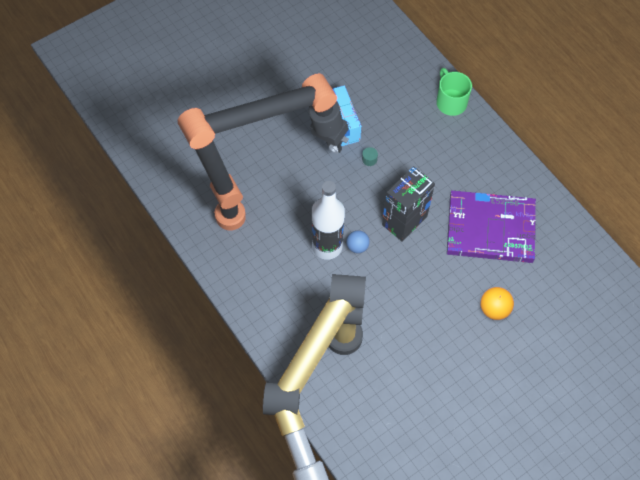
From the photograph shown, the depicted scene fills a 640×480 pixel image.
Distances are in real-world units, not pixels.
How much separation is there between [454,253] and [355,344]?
1.148 ft

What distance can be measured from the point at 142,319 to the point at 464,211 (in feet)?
3.752

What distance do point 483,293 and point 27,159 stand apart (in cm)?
171.3

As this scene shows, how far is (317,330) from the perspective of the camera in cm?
205.3

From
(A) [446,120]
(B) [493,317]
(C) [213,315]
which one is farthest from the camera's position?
(C) [213,315]

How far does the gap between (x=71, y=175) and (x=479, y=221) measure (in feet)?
4.921

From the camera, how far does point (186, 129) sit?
6.592ft

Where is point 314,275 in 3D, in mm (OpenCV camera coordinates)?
(-13, 87, 2376)

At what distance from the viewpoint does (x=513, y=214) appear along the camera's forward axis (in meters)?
2.422

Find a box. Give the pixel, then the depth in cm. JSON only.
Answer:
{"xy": [407, 203], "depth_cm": 226.5}

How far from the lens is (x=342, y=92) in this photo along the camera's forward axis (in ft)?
8.275

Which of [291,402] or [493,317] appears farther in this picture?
[493,317]

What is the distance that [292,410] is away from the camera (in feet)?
6.675

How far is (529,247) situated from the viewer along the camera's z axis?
2382mm

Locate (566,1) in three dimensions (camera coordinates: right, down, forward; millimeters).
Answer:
(910, -881, 3589)

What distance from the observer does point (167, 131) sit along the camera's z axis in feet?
8.378

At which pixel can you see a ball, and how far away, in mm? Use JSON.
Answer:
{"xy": [358, 241], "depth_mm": 2356}

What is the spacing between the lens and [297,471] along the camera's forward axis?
2017 mm

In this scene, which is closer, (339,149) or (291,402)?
(291,402)
